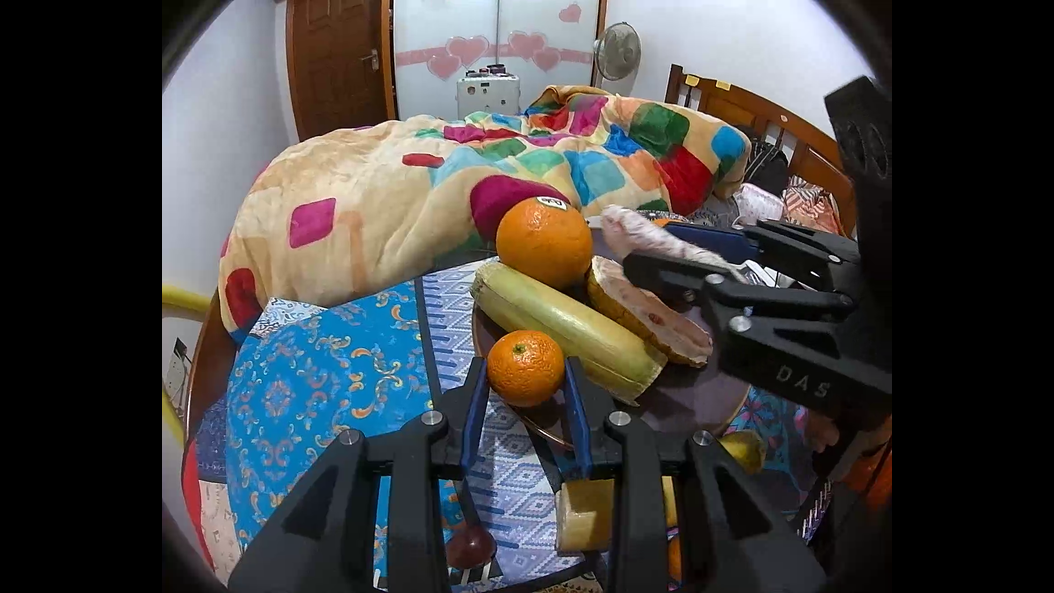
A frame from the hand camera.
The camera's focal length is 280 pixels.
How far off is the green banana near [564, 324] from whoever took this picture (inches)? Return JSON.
{"result_in": 5.5}
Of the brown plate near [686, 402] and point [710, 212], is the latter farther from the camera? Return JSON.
{"result": true}
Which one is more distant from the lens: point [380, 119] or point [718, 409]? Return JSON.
{"result": "point [380, 119]"}
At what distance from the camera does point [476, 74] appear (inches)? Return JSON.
{"result_in": 48.1}
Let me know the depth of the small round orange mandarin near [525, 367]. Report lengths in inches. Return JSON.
{"result_in": 4.2}
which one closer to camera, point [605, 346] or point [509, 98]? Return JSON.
{"result": "point [605, 346]"}
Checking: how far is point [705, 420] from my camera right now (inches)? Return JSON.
{"result_in": 4.7}
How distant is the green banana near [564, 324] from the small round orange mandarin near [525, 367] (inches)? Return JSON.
{"result_in": 1.6}
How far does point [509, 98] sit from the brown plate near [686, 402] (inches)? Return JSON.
{"result_in": 65.4}
